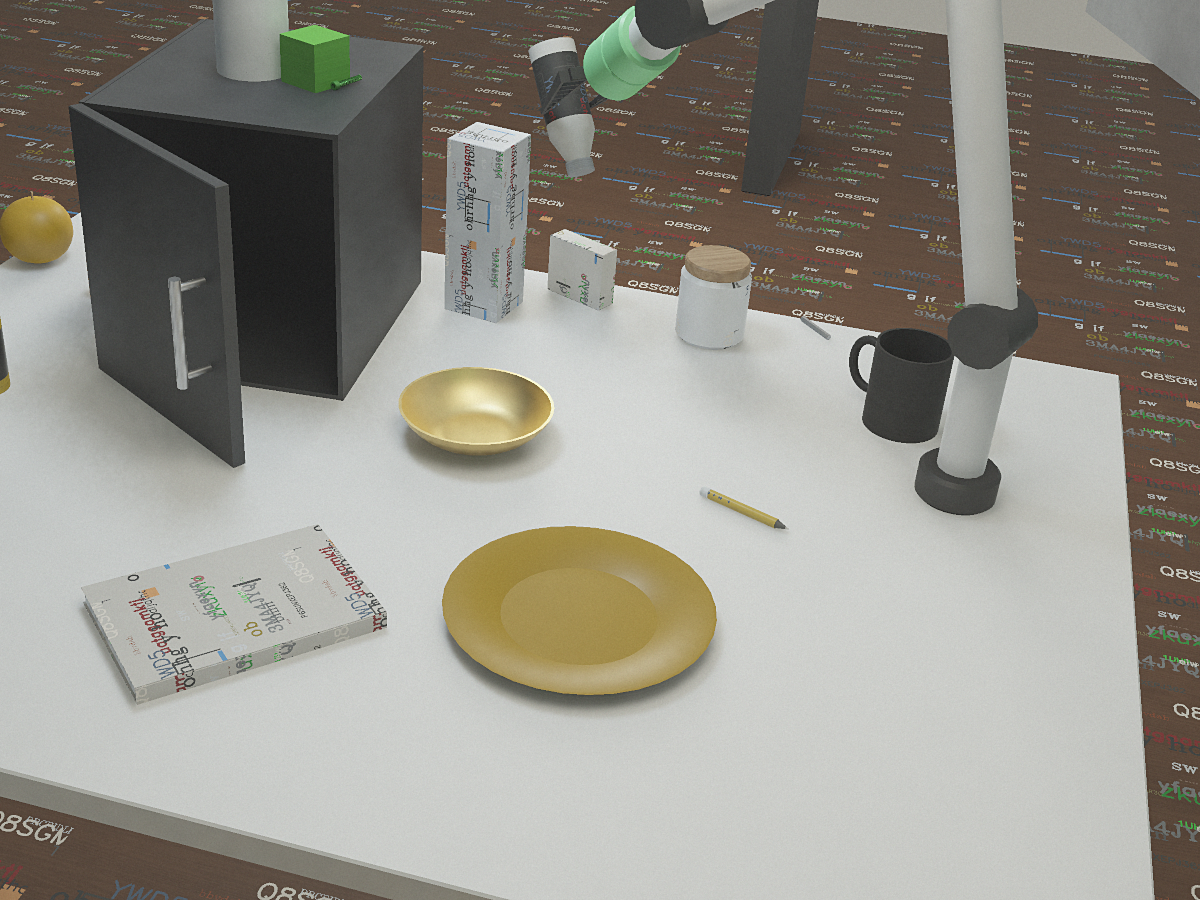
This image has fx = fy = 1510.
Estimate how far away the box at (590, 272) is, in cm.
192.0
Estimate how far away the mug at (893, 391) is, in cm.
167.2
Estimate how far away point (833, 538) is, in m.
1.443
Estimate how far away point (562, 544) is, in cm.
138.3
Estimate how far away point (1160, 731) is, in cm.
235.8
